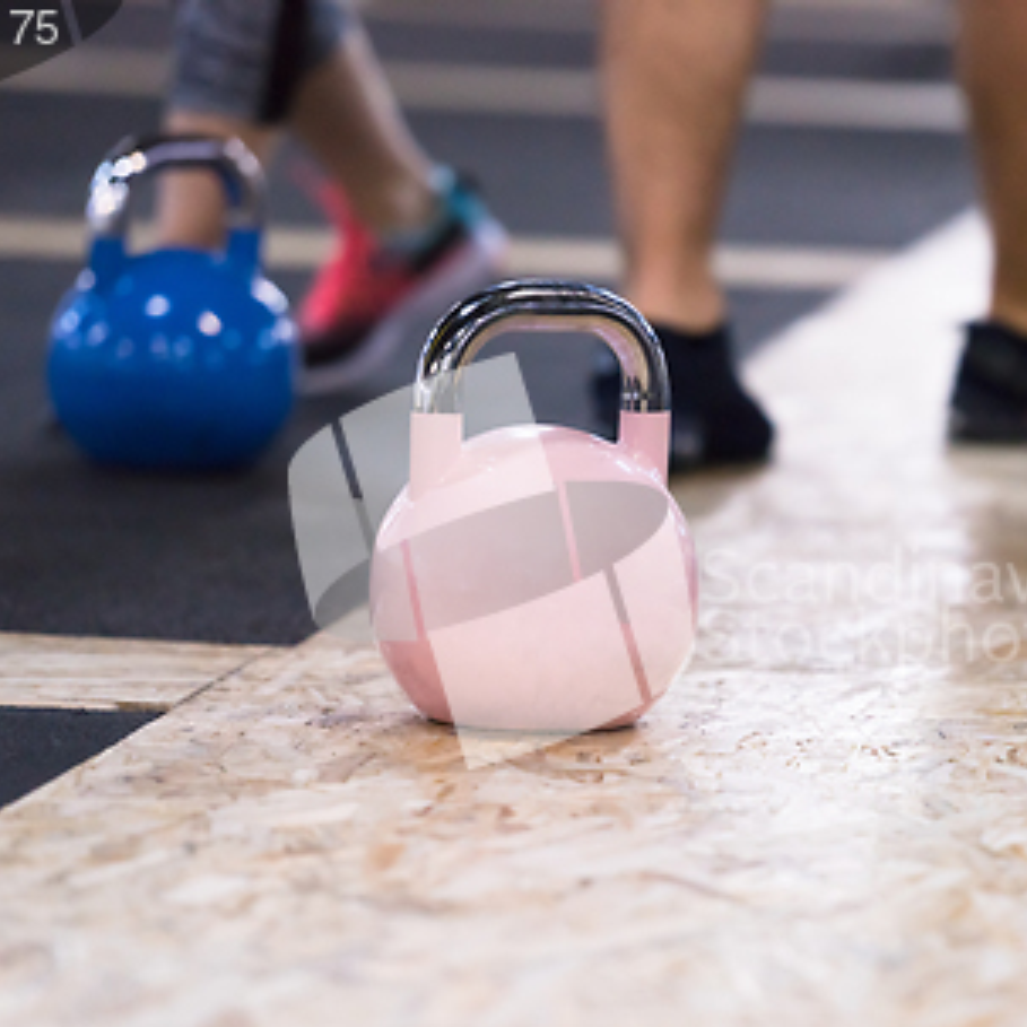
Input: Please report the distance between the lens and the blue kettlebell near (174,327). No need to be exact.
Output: ~2.7 meters
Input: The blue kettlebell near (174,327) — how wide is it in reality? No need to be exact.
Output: ~0.2 meters
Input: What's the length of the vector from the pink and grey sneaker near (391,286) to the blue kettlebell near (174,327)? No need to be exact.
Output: ~0.6 meters
